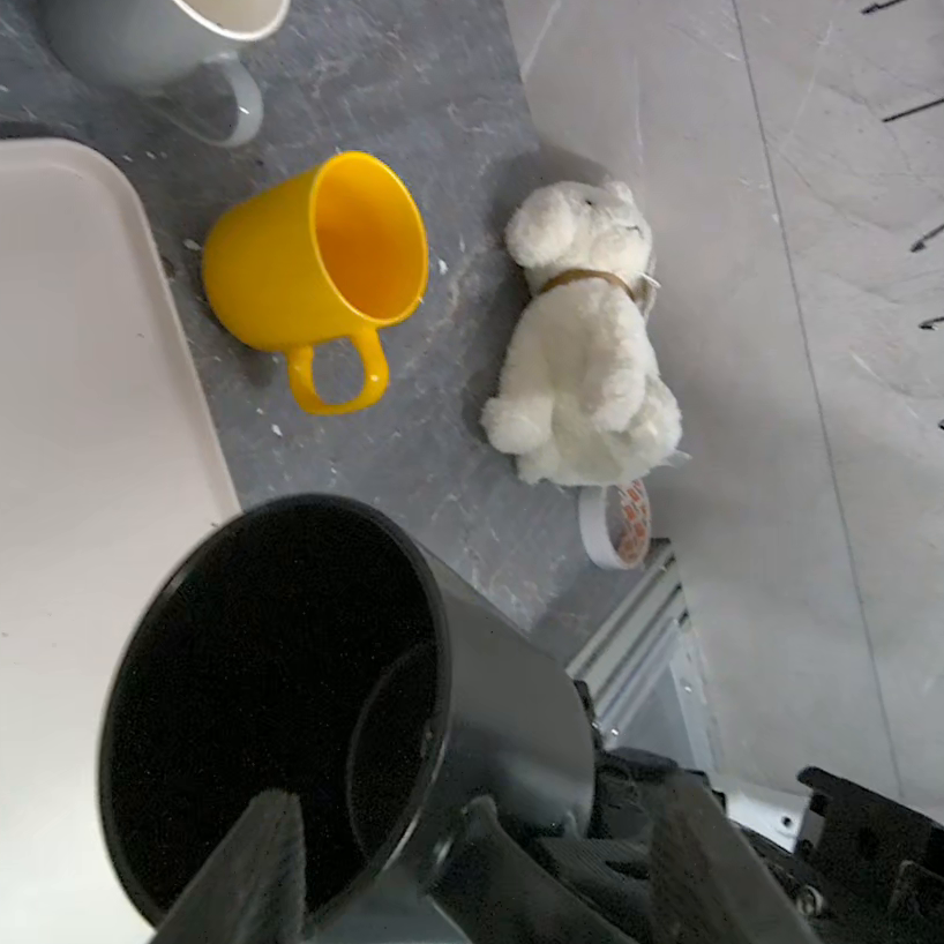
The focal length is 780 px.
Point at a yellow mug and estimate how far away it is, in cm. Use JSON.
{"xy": [285, 269], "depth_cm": 36.7}
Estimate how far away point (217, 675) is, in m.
0.161
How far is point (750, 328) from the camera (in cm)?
70.1
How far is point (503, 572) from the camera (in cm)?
58.3
